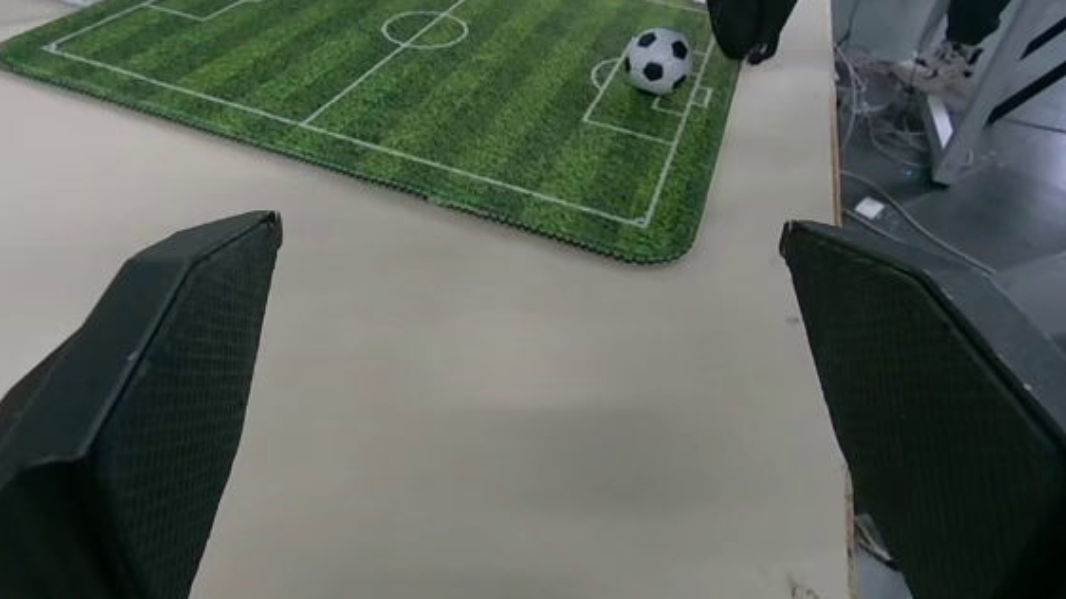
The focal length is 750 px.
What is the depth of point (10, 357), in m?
0.147
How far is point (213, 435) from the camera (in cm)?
8.0
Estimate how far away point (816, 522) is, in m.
0.128
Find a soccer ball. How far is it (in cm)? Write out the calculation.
Position in the image: (657, 61)
Edges: (658, 27), (658, 95)
Span in the image = 95 - 27 = 68 px
True span: about 2.2 cm
Depth = focal length * true span / span in the image = 750 * 2.2 / 68 = 24.3 cm
